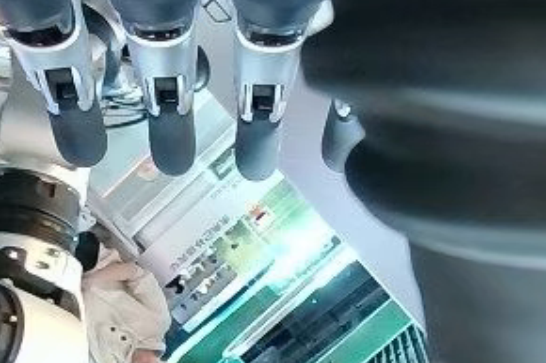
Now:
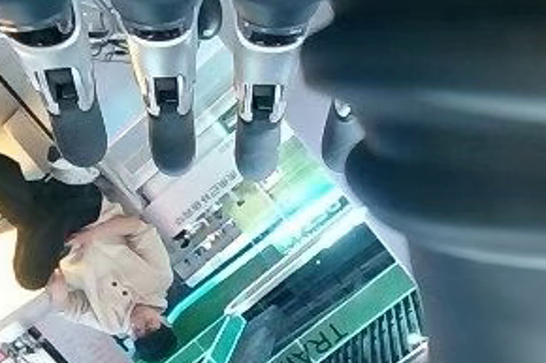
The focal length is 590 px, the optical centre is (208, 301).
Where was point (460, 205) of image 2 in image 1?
on the gripper
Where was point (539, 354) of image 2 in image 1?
on the gripper
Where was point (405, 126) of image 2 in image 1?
on the gripper
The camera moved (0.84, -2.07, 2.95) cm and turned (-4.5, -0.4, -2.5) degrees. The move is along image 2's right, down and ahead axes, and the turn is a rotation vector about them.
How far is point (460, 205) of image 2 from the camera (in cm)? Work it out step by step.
Match in image 1: it moves with the camera, so can't triangulate
Estimated depth ≈ 6.2 cm
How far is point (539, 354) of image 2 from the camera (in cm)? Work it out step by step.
Match in image 1: it moves with the camera, so can't triangulate
Estimated depth ≈ 7.0 cm
